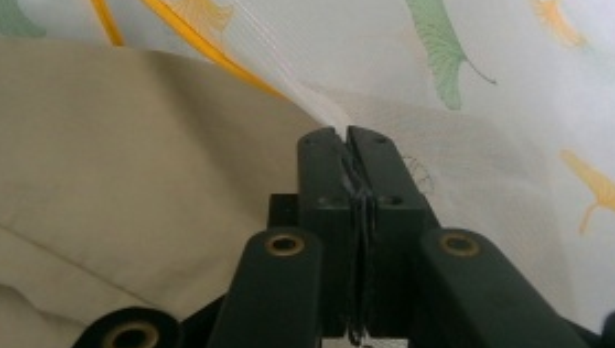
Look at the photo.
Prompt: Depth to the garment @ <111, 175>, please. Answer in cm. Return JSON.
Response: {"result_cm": 16.7}

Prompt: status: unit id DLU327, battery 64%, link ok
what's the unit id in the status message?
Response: DLU327

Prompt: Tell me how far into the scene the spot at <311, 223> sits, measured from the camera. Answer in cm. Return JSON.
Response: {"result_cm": 8.0}

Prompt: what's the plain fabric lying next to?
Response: white mesh material with a leaf print

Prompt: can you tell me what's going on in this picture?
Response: a black gripper with its jaws closed is over a piece of tan fabric and a white mesh material printed with green and yellow-orange leaves.

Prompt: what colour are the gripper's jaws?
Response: black

